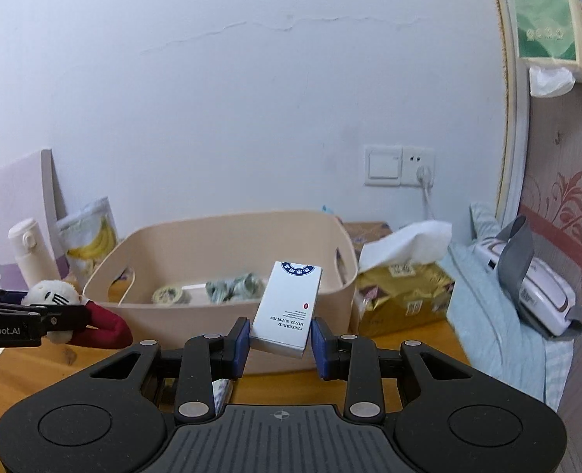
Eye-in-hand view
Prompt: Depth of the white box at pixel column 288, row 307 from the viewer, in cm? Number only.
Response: 14.4

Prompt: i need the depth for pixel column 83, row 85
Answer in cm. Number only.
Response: 49.5

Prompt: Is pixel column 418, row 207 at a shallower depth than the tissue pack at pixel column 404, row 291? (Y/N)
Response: N

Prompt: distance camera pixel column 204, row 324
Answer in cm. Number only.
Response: 23.9

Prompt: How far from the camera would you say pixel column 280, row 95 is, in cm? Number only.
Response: 54.5

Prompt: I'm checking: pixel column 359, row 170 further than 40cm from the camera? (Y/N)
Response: Y

